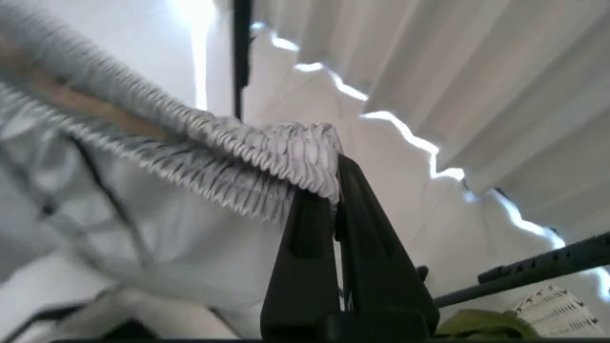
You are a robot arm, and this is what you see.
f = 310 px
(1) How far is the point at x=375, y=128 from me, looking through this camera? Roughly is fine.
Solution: about 1375 mm
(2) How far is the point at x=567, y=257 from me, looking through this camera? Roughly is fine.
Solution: about 448 mm
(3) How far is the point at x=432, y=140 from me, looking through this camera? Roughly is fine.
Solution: about 1334 mm
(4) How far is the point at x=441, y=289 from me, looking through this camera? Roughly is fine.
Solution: about 1053 mm
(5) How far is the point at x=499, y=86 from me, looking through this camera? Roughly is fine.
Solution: about 1011 mm
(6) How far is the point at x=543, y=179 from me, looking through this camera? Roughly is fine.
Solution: about 1102 mm
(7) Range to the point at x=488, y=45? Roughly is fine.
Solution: about 964 mm
